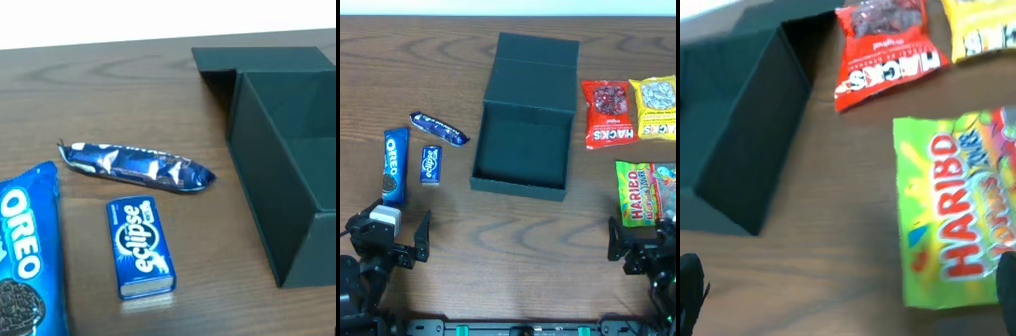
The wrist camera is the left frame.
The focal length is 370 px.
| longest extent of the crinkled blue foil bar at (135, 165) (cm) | 14.1 |
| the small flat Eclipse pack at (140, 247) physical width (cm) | 3.7 |
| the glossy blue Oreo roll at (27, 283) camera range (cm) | 21.8 |
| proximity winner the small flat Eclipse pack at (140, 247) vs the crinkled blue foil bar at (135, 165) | small flat Eclipse pack |
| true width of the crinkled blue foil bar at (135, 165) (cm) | 3.2 |
